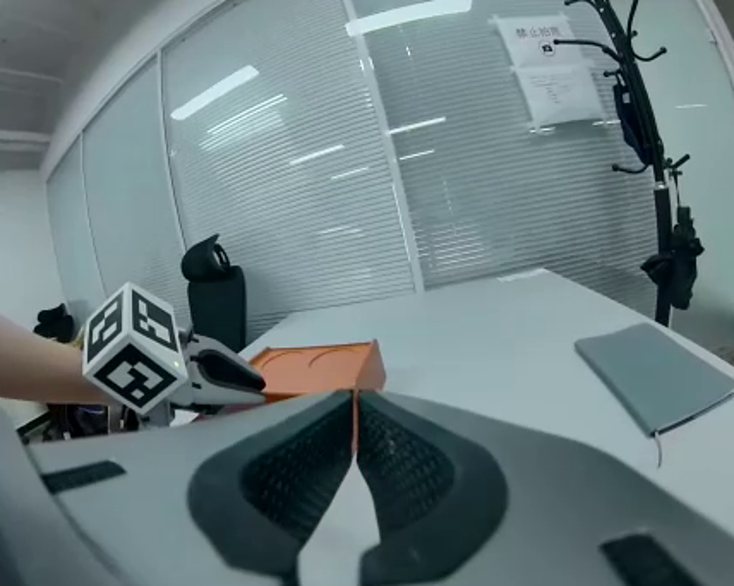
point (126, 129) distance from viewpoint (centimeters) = 104
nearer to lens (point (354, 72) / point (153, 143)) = point (354, 72)
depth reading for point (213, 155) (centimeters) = 99
